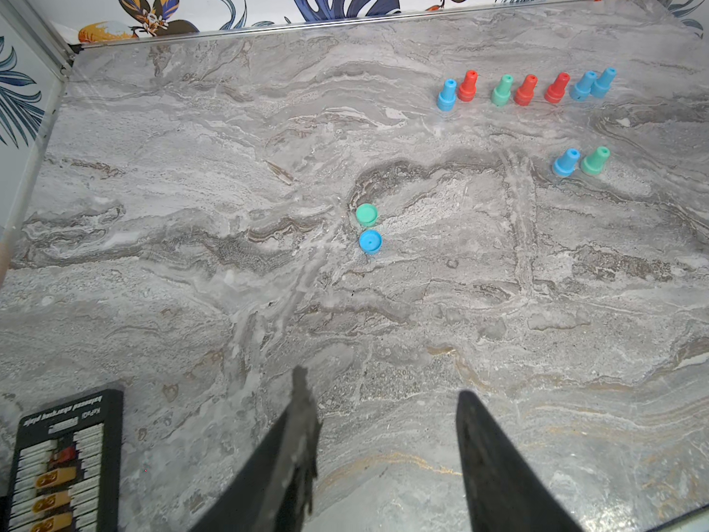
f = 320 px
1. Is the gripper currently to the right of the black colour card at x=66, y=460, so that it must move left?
yes
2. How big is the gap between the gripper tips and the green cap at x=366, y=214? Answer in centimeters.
30.4 centimeters
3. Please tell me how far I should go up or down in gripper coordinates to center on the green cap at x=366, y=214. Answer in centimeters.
down by 7.5 centimeters
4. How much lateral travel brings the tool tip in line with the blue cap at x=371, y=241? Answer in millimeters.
left by 17 millimeters
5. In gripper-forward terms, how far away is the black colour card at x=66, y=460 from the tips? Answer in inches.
3.4 inches
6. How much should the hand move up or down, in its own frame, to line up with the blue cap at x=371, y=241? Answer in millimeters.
down by 94 millimeters
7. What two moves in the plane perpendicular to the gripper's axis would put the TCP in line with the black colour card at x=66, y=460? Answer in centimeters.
left by 24.9 centimeters / down by 17.8 centimeters
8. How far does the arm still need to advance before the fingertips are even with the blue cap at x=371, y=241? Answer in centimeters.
26.4 centimeters
